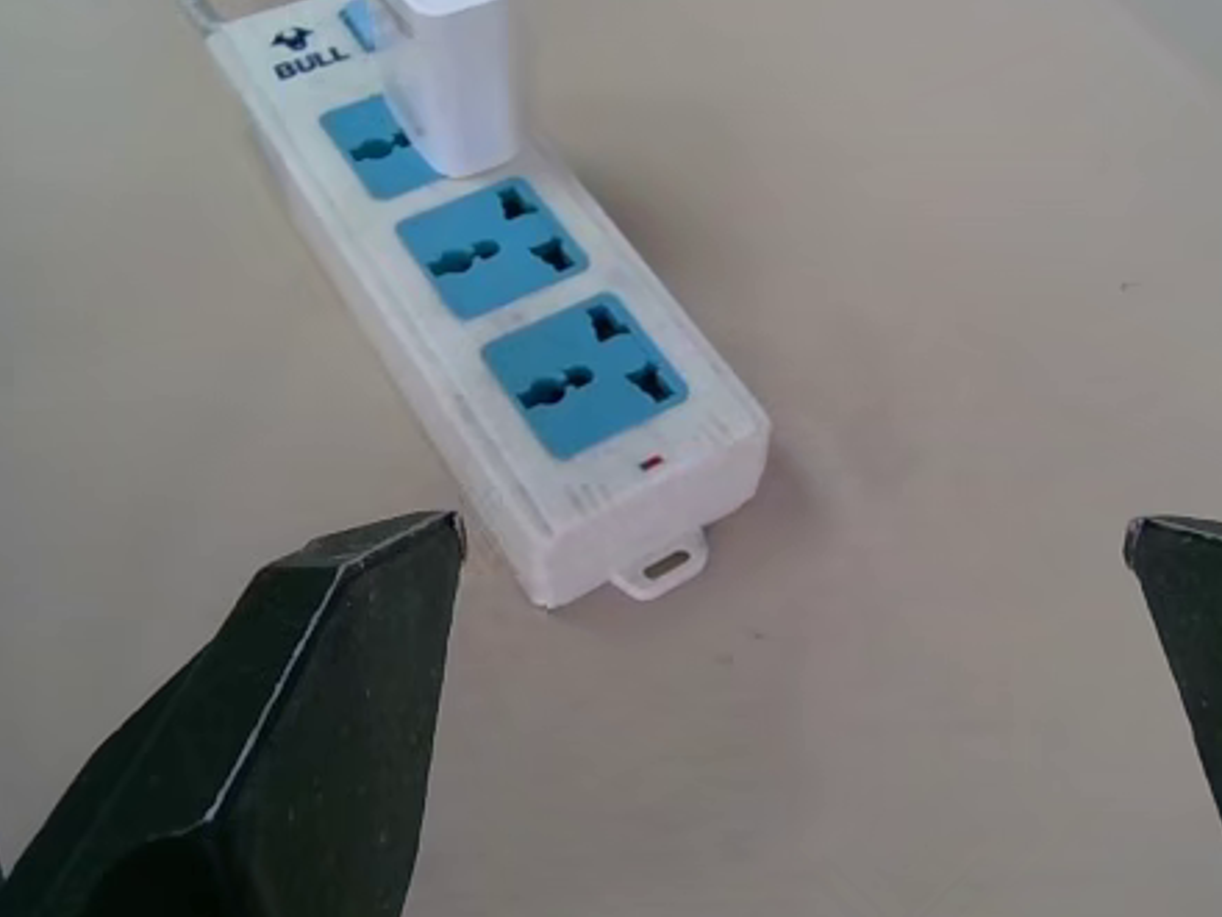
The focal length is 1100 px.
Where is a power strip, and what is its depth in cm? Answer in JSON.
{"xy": [587, 415], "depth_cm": 22.8}
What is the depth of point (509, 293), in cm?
24.3
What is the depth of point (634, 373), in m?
0.24
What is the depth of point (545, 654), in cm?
23.6
